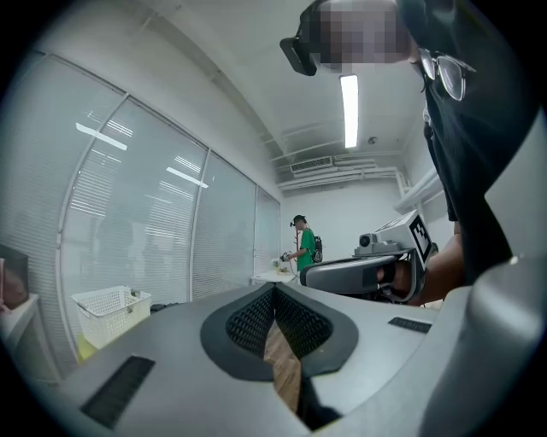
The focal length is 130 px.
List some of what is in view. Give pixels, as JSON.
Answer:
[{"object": "basket", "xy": [111, 311]}]

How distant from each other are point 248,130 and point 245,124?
5.02 inches

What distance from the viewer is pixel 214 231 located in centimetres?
142.6

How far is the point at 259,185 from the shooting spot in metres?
2.397

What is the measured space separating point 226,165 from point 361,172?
2.632 meters

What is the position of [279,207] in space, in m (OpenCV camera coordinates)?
(0.172, -0.292, 3.203)

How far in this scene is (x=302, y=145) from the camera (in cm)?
264.2

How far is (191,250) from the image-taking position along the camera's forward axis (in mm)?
1124

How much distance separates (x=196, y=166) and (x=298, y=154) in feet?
7.900

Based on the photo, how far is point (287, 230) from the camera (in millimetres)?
3135

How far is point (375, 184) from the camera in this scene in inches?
103.25

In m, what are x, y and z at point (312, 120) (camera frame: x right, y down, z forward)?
(0.737, -1.854, 2.018)

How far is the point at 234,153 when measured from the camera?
182.9 cm

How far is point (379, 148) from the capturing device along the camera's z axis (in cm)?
219.5

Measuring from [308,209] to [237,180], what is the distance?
191.1cm

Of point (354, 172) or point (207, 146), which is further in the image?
point (354, 172)

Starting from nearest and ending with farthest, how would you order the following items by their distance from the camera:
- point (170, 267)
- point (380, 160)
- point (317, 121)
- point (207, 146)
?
point (170, 267) → point (207, 146) → point (317, 121) → point (380, 160)
